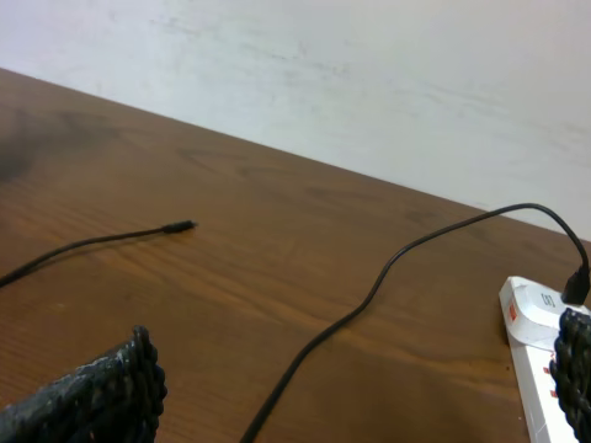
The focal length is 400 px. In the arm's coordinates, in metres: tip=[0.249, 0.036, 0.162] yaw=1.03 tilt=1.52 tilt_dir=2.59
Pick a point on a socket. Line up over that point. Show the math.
Socket: at (533, 326)
Spot straight below the gripper: below the image
Gap right in the image ≈ 0.177 m
Gap up in the image ≈ 0.179 m
Image right, in the arm's axes = (cos(yaw), sin(yaw)) = (cos(1.03), sin(1.03)) = (0.515, 0.857)
Image up, in the arm's axes = (-sin(yaw), cos(yaw)) = (-0.857, 0.515)
Move = gap right × image right + gap up × image up = 0.177 × (0.515, 0.857) + 0.179 × (-0.857, 0.515) = (-0.062, 0.244) m
Target = tip + move = (0.249, 0.036) + (-0.062, 0.244) = (0.187, 0.280) m
Distance to move = √((-0.062)² + 0.244²) = 0.252 m
Lined up before the move (within 0.02 m)? 0.252 ≥ 0.02, so no
